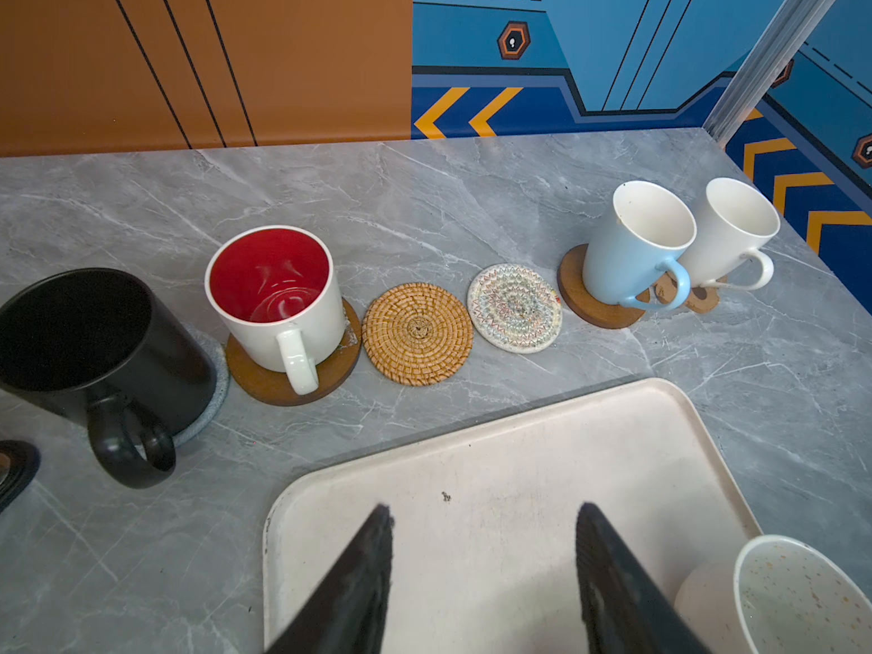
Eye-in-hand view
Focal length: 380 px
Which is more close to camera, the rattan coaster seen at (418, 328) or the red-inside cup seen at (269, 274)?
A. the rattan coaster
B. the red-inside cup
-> B
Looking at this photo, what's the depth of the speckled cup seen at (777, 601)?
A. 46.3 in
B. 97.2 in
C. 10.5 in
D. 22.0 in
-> C
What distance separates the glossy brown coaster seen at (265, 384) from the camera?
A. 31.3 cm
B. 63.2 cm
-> A
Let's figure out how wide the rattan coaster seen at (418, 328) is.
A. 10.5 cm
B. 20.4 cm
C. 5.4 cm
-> A
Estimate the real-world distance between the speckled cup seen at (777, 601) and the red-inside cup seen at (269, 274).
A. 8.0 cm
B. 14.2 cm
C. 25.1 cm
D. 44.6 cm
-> D
